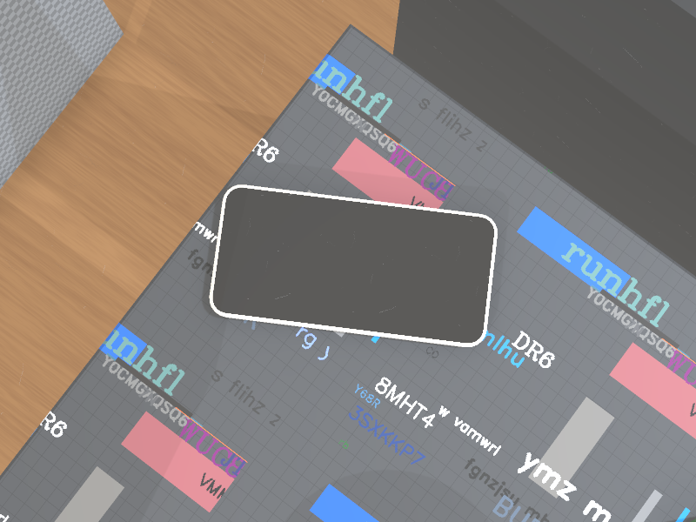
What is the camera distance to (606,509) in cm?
68.4

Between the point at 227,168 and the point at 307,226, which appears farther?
the point at 227,168

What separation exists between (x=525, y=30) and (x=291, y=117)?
164 millimetres

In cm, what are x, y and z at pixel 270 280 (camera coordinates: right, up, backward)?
(-4.4, -1.1, -69.1)

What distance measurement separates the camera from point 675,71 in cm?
66.4

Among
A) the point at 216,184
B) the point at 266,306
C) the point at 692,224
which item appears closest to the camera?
the point at 266,306

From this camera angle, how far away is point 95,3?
133.1 centimetres

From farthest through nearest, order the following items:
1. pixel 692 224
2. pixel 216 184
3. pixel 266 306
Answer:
pixel 216 184, pixel 692 224, pixel 266 306

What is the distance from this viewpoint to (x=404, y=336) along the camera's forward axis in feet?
2.254

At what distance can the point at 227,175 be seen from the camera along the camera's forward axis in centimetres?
144.8

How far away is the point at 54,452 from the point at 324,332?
0.548 ft

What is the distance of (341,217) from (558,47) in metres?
0.178

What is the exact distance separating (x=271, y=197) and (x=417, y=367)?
5.02 inches

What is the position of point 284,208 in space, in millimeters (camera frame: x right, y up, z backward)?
(-36, 30, -695)

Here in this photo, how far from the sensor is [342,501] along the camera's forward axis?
685mm

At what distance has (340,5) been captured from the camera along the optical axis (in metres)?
1.471

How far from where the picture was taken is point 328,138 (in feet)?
2.323

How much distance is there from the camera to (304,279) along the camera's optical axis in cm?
69.1

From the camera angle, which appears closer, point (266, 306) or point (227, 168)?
point (266, 306)

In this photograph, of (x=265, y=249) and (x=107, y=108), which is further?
(x=107, y=108)

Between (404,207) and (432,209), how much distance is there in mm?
16

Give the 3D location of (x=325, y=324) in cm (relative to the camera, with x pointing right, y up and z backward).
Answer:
(-1.3, -3.6, -68.8)

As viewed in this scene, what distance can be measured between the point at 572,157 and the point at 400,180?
26.6cm
